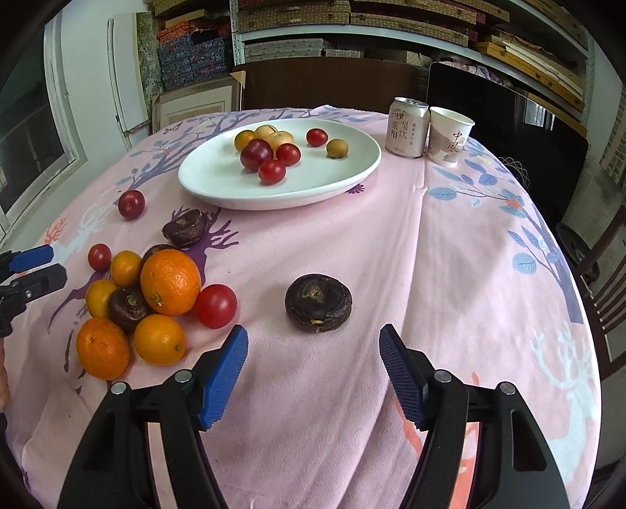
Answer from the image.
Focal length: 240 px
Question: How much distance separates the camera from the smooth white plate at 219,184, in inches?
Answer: 10.4

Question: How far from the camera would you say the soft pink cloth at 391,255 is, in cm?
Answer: 19.6

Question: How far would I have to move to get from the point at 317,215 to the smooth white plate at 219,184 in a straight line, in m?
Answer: 0.133

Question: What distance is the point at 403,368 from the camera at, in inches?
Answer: 3.3

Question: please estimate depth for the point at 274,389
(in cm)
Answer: 13.0

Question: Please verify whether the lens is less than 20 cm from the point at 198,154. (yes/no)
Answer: no

